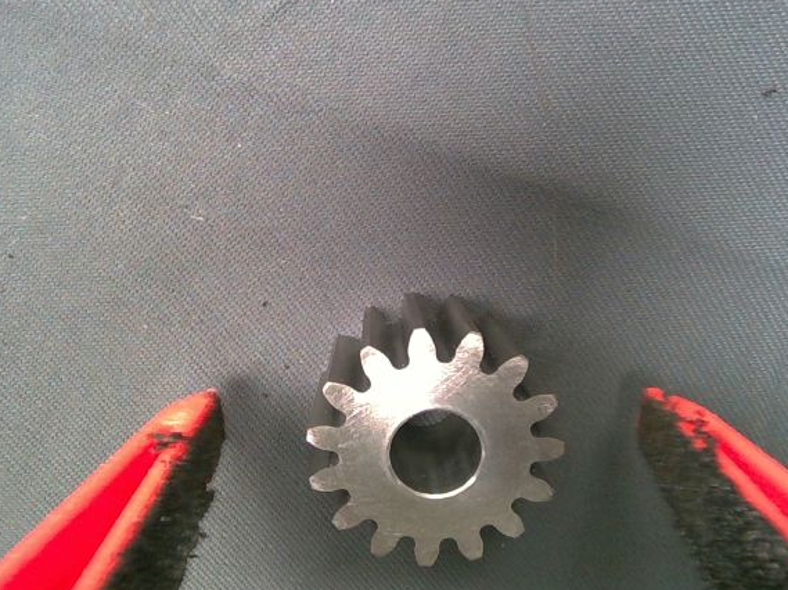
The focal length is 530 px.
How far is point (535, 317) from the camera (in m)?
0.106
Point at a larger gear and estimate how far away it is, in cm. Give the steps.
Position in the image: (434, 445)
Edge pixels: (411, 537), (467, 312)
Size in pixels = √((467 - 411)² + (537 - 312)²) = 232 px
Physical size ≈ 3.8 cm
Depth = focal length × physical size / size in pixels = 530 × 3.8 / 232 = 8.7 cm
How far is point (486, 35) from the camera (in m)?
0.098
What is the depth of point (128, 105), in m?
0.099
